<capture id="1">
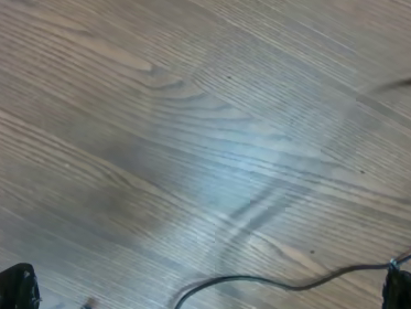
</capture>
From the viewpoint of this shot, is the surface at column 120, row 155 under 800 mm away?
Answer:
Yes
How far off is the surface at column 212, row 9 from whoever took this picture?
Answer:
430 mm
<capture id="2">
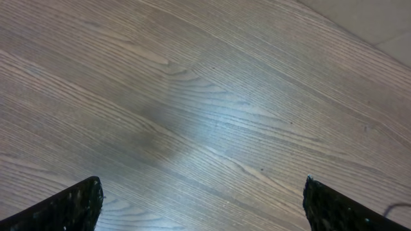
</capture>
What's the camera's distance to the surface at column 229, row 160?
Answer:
429 mm
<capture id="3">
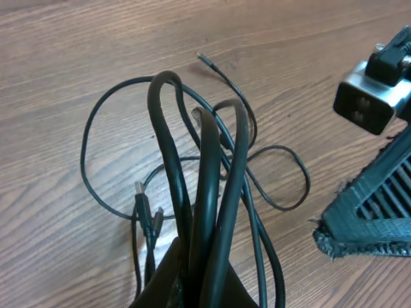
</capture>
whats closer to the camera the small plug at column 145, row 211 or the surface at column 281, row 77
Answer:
The small plug at column 145, row 211
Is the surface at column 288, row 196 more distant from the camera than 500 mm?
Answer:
No
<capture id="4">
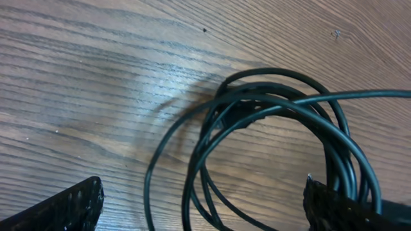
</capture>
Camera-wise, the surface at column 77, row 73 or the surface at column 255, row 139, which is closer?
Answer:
The surface at column 77, row 73
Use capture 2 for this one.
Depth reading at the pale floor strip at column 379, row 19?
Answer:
417 mm
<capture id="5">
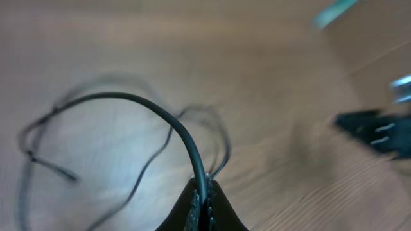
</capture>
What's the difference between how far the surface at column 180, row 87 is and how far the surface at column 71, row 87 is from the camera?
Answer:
97 mm
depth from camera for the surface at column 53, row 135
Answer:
343 mm
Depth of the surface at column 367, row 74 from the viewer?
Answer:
758 mm
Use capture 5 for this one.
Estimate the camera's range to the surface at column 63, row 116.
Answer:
358 mm
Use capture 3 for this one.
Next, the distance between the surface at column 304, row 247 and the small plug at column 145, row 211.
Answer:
220 mm
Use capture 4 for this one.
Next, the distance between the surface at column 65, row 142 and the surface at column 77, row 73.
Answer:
57 mm
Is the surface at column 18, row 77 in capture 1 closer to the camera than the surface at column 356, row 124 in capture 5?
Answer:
No
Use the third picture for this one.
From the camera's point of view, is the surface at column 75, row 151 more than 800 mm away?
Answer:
No
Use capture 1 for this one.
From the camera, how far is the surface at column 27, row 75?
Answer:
403 mm
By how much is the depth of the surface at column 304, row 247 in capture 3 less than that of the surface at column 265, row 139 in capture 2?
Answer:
61 mm
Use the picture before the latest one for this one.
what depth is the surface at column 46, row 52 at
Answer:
158 mm
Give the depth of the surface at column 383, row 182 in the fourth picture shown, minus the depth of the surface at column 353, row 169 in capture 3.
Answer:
-121 mm
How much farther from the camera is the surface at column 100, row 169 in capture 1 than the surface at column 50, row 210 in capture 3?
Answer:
95 mm
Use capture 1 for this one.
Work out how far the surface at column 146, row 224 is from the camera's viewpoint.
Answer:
412 mm
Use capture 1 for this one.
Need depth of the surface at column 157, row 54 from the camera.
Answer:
420 mm
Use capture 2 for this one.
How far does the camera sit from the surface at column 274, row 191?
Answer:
442 mm
